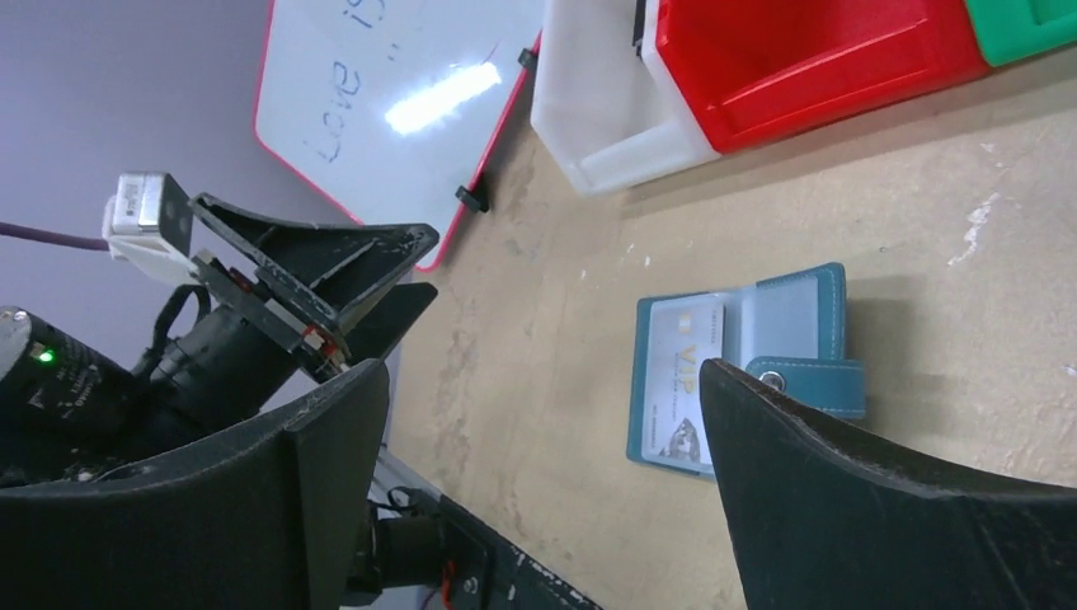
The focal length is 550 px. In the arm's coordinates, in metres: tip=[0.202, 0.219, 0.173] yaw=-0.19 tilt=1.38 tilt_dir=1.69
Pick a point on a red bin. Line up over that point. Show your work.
Red bin: at (865, 69)
Where the gripper would land: (867, 415)
Gap right in the picture ≈ 0.044 m
Gap up in the picture ≈ 0.130 m
Picture right, in the arm's axes = (cos(yaw), sin(yaw)) = (cos(-0.19), sin(-0.19)) = (0.982, -0.189)
Picture up, in the arm's axes = (-sin(yaw), cos(yaw)) = (0.189, 0.982)
Move = gap right × picture right + gap up × picture up = 0.044 × (0.982, -0.189) + 0.130 × (0.189, 0.982) = (0.068, 0.119) m
Goal = tip + move = (0.202, 0.219) + (0.068, 0.119) = (0.270, 0.338) m
Length of the move = √(0.068² + 0.119²) = 0.137 m
Lined up already (within 0.02 m)? 0.137 ≥ 0.02, so no
